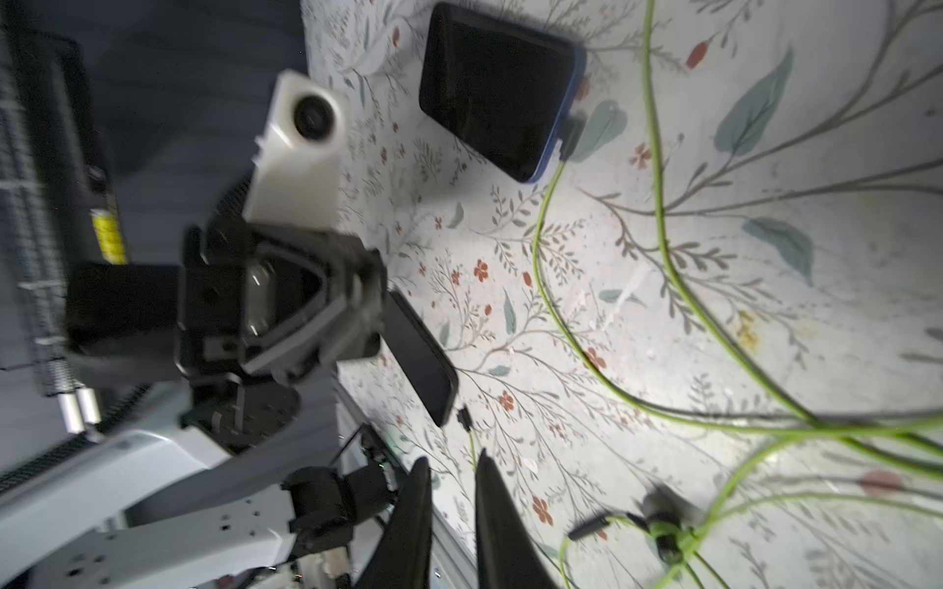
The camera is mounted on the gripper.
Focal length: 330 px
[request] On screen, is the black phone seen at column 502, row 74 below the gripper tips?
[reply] No.
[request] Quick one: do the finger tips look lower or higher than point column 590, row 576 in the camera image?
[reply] The finger tips are higher in the camera image.
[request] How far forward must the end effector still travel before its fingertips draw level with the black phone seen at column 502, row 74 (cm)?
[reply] The black phone seen at column 502, row 74: 17.7 cm.
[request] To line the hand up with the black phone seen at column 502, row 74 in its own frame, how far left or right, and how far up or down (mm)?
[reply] The alignment correction needed for the black phone seen at column 502, row 74 in the end effector's frame is 26 mm to the right and 107 mm up.
